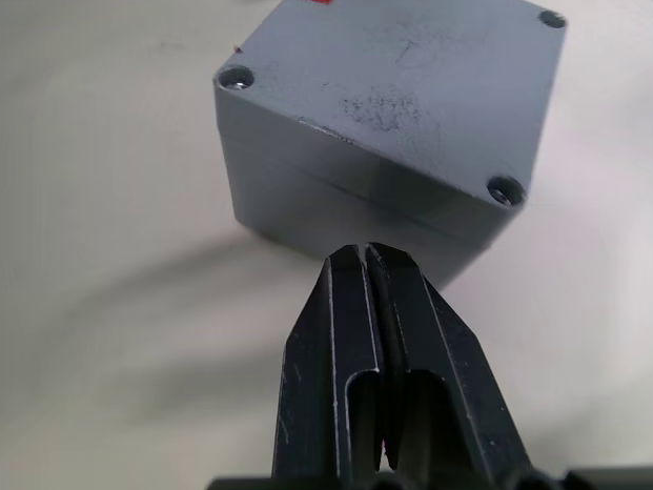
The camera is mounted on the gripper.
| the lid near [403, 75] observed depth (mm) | 96 |
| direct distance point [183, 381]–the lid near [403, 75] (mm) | 96 |
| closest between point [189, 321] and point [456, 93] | point [456, 93] |
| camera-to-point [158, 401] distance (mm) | 107 |
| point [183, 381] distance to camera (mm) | 110 |
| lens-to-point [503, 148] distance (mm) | 89 |
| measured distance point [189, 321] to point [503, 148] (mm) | 93 |
